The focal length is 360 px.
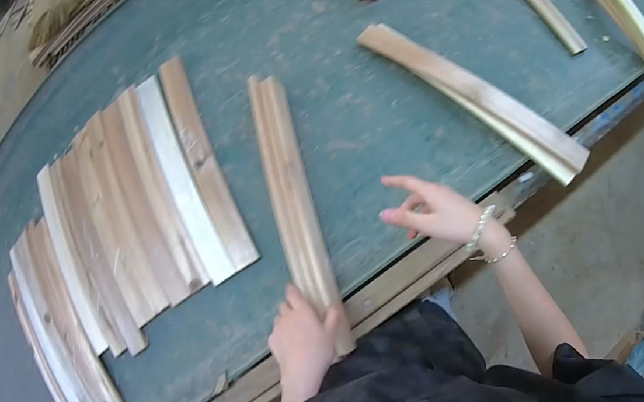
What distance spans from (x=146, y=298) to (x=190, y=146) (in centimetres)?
26.2

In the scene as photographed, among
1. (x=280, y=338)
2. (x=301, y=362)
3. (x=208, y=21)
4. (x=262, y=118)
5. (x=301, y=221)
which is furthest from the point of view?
(x=208, y=21)

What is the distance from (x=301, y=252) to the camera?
461 millimetres

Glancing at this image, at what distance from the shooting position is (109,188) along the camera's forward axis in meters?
0.59

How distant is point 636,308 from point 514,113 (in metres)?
1.40

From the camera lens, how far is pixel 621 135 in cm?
122.4

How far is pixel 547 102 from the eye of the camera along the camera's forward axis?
1.698 ft

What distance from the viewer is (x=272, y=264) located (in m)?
0.54

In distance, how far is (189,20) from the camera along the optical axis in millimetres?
645

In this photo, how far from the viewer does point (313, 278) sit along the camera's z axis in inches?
17.68

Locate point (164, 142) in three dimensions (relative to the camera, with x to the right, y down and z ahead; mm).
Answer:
(-283, -108, 590)

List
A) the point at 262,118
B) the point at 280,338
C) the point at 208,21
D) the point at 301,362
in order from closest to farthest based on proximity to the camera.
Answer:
the point at 301,362
the point at 280,338
the point at 262,118
the point at 208,21

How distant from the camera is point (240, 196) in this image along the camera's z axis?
56.7 centimetres

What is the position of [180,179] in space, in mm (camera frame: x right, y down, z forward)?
(-241, -41, 573)

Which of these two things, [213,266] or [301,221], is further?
[213,266]

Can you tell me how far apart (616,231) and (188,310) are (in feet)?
5.25

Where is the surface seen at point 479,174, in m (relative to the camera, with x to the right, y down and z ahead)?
(0.233, -0.044, 0.501)

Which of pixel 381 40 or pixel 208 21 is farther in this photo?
pixel 208 21

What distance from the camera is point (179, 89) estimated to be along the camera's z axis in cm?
60.7

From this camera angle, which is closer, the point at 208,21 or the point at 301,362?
the point at 301,362

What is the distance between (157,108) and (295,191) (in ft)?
1.13

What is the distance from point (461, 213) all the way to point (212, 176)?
0.40 meters

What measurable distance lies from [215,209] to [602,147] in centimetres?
158.1
